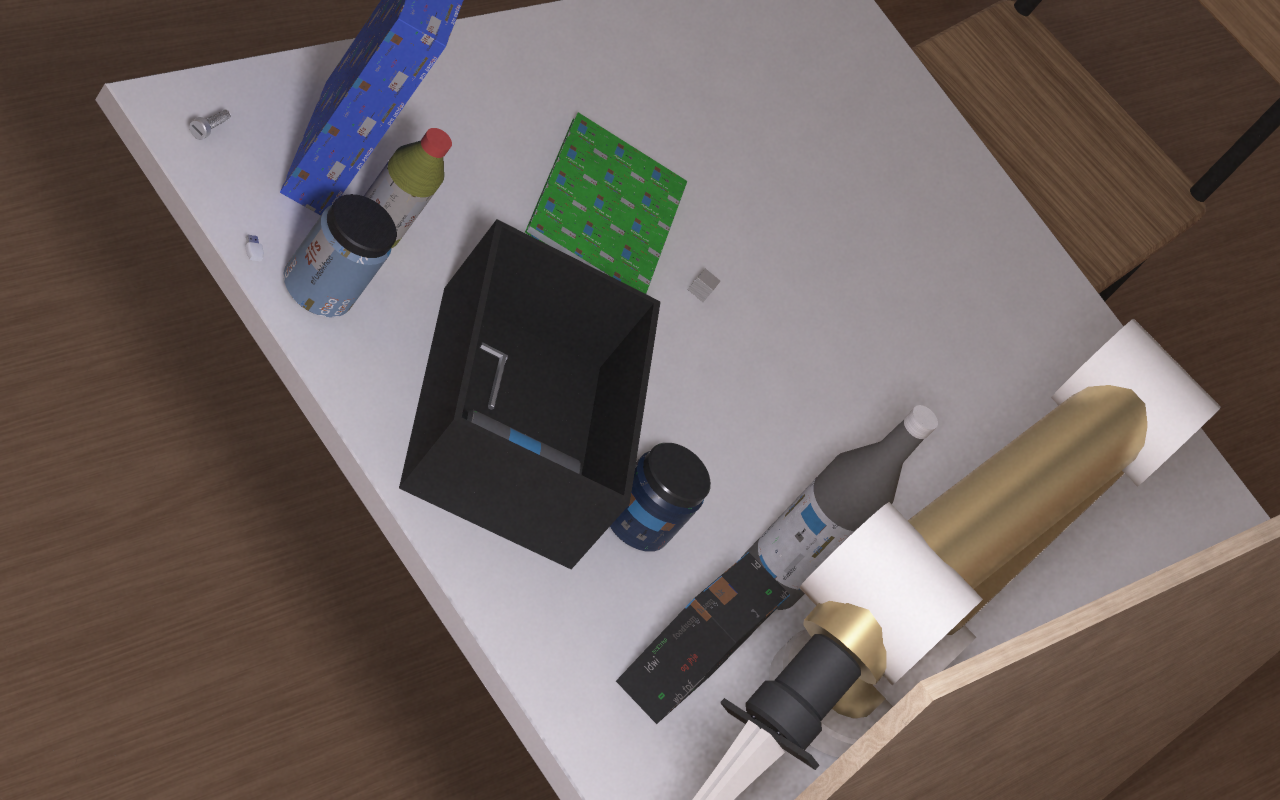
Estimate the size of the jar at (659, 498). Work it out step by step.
Physical span ≈ 11.6 cm
Edge pixels: (633, 546), (688, 449)
Span in pixels = √((688 − 633)² + (546 − 449)²) = 112 px
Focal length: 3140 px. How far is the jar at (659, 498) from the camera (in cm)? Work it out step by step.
Distance from the camera = focal length × physical span ÷ span in pixels = 3140 × 11.6 ÷ 112 = 325.2 cm
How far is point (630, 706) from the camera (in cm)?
313.3
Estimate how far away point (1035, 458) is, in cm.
285.7
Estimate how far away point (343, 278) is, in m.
3.19
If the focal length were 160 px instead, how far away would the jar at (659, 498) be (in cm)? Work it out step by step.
Distance from the camera = focal length × physical span ÷ span in pixels = 160 × 11.6 ÷ 112 = 16.6 cm
